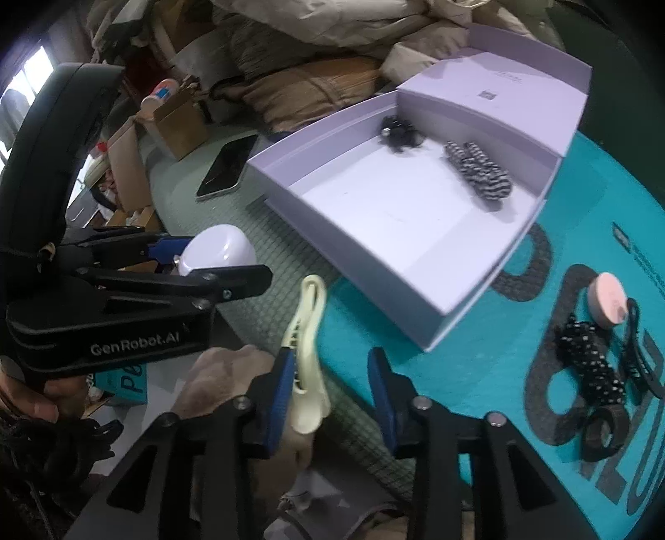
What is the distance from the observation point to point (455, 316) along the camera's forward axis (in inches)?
6.04

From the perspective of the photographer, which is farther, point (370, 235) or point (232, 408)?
point (370, 235)

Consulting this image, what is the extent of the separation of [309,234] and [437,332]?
126mm

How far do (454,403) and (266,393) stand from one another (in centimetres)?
12.3

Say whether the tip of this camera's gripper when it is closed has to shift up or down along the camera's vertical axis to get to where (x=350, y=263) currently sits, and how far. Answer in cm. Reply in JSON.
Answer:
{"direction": "up", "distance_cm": 5.3}

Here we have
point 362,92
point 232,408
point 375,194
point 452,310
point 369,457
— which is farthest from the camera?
point 362,92

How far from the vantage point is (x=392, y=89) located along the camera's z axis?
31.5 cm

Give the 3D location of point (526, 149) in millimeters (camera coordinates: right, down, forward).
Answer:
(200, -140, 174)

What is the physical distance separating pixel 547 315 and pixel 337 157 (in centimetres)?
27.3

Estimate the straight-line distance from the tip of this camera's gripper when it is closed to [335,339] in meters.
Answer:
0.050

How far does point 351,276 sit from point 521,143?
0.745 feet

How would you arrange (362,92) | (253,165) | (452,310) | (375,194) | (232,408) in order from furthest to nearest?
1. (362,92)
2. (375,194)
3. (253,165)
4. (452,310)
5. (232,408)

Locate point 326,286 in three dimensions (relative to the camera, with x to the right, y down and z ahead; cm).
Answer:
(-0.3, -0.1, 20.1)

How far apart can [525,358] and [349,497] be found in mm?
527

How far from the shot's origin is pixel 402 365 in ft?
0.523

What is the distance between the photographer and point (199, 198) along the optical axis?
307 mm

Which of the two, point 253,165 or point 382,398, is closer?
point 382,398

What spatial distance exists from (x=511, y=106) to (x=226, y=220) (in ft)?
1.176

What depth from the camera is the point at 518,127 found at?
169mm

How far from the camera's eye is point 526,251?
0.177 metres

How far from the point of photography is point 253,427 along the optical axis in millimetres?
69

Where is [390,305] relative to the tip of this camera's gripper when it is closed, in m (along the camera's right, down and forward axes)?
(0.037, -0.025, 0.030)

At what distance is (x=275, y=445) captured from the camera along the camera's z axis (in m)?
0.070

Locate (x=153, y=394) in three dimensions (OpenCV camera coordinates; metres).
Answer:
(-0.579, 0.352, 0.640)

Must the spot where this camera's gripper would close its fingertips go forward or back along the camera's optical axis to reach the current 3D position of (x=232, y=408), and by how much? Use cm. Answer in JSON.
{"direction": "back", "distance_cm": 5.7}

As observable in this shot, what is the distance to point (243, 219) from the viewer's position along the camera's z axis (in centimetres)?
26.2

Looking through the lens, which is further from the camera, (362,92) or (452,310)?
(362,92)
